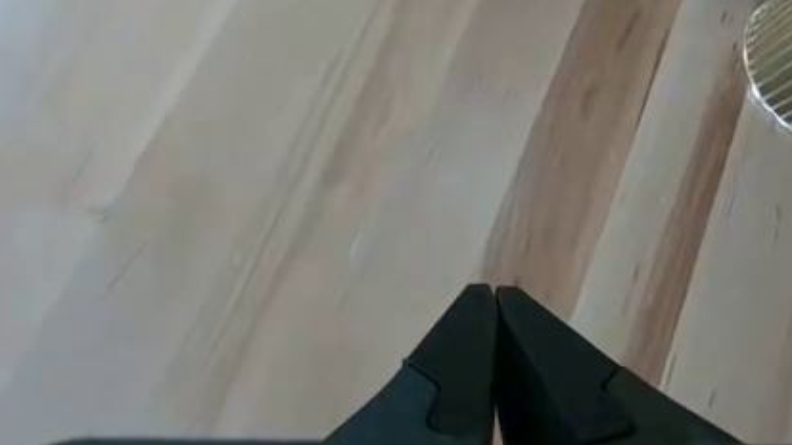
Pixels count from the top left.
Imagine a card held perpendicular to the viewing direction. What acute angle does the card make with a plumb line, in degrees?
Around 76°.
